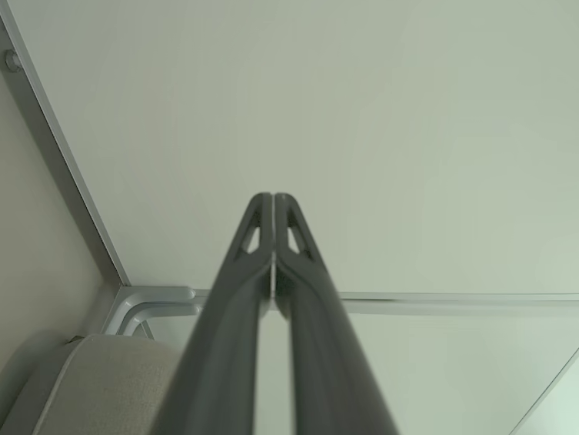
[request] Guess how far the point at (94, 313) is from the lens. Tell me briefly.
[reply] It's about 89.9 centimeters away.
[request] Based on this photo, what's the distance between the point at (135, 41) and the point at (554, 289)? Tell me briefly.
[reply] 99.5 centimeters or so.
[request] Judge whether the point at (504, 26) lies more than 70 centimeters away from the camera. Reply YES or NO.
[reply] NO
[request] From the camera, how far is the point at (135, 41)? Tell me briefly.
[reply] Approximately 52.2 centimeters.
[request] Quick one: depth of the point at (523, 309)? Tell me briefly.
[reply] It's 92.3 centimeters away.
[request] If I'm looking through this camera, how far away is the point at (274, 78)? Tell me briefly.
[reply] That's 56.0 centimeters.
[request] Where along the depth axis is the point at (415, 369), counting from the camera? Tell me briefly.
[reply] 112.0 centimeters, roughly.
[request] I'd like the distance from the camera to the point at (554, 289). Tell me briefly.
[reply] Maybe 88.6 centimeters.
